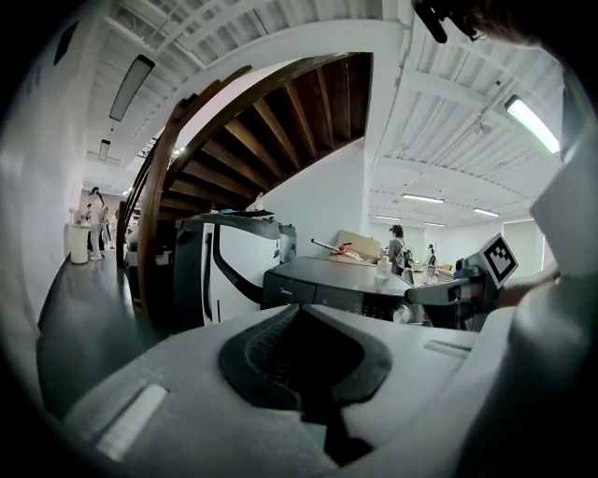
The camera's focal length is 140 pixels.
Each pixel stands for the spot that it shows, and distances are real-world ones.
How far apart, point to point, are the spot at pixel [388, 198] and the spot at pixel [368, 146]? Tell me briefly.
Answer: Estimated: 2.98 m.
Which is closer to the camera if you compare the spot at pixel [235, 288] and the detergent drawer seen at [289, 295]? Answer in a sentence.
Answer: Pretty sure it's the detergent drawer seen at [289, 295].
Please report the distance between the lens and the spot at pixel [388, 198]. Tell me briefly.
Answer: Close to 4.03 m.
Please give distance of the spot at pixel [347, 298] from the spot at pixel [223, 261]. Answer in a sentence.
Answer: It comes to 0.64 m.
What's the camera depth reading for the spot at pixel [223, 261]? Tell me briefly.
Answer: About 0.71 m from the camera.
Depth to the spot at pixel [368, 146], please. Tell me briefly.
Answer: Maybe 1.71 m.
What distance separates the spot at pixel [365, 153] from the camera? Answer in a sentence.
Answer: The camera is 1.87 m from the spot at pixel [365, 153].
